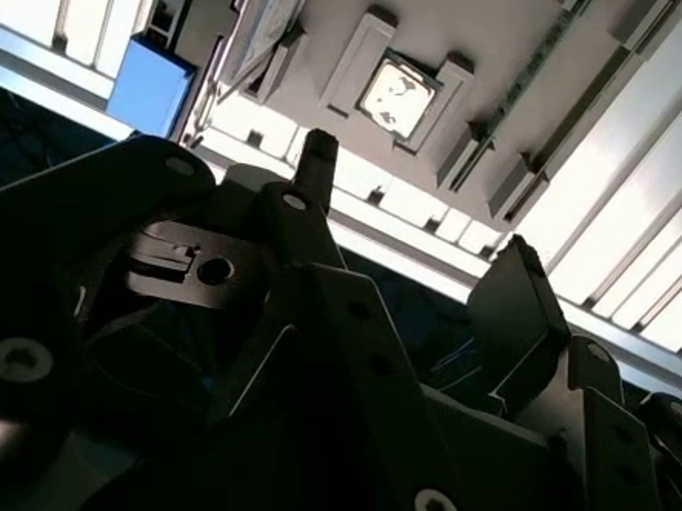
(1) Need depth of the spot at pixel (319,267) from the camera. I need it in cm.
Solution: 9 cm
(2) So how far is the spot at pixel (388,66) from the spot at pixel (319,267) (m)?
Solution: 0.25 m
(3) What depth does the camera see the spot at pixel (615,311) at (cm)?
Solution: 39 cm
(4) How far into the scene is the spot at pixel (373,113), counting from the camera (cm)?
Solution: 33 cm
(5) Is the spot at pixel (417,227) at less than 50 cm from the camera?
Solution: yep
